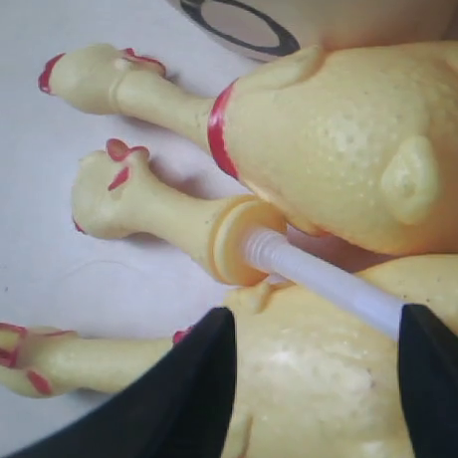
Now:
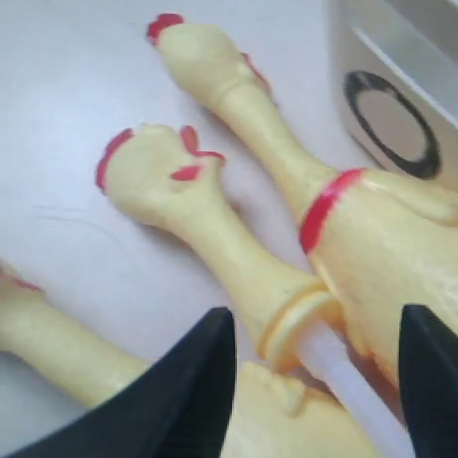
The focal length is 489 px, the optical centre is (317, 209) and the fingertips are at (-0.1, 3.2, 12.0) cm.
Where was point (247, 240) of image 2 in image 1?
[176, 201]
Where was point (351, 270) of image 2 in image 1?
[260, 171]
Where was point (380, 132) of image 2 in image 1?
[244, 38]
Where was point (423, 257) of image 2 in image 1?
[295, 122]
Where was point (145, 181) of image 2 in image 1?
[94, 204]
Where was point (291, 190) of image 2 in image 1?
[196, 138]
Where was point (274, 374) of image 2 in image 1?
[240, 290]
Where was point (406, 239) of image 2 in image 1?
[278, 116]
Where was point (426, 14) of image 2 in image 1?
out of view
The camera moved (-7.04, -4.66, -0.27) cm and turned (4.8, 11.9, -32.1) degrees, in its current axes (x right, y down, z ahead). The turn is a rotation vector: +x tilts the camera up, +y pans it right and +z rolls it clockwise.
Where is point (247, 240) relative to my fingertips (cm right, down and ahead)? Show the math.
Match in image 1: (176, 201)
Lens distortion: small
With the camera's turn undone = (176, 201) rotated by (-4.8, -11.9, 32.1) degrees = (81, 132)
Parallax in x = 81 - 247 = -166 px
Pixels from centre = 81 - 317 = -236 px
Depth = (focal length · move right - pixels from centre · move ahead) / parallax = (489 · (-7.04) - (-236) · (-0.27)) / (-166) = (-3442.56 - 63.72) / (-166) = -3506.28 / (-166) = 21.1 cm
Right of the camera = (x - centre x) · depth / focal length = (247 - 317) · 21.1 / 489 = -3.0 cm
Down from the camera = (y - centre y) · depth / focal length = (240 - 209) · 21.1 / 489 = 1.3 cm
From the fingertips = (right, down, depth) - fingertips = (-3.0, 1.3, 21.1) - (-0.1, 3.2, 12.0) = (-2.9, -1.9, 9.1) cm
Is that point where the fingertips would close? no
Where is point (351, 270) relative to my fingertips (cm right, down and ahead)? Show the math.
Match in image 1: (260, 171)
Lens distortion: small
With the camera's turn undone = (260, 171) rotated by (-4.8, -11.9, 32.1) degrees = (178, 156)
Parallax in x = 178 - 351 = -173 px
Pixels from centre = 178 - 317 = -139 px
Depth = (focal length · move right - pixels from centre · move ahead) / parallax = (489 · (-7.04) - (-139) · (-0.27)) / (-173) = (-3442.56 - 37.53) / (-173) = -3480.09 / (-173) = 20.1 cm
Right of the camera = (x - centre x) · depth / focal length = (351 - 317) · 20.1 / 489 = 1.4 cm
Down from the camera = (y - centre y) · depth / focal length = (270 - 209) · 20.1 / 489 = 2.5 cm
From the fingertips = (right, down, depth) - fingertips = (1.4, 2.5, 20.1) - (-0.1, 3.2, 12.0) = (1.5, -0.7, 8.1) cm
Is that point where the fingertips would close? no
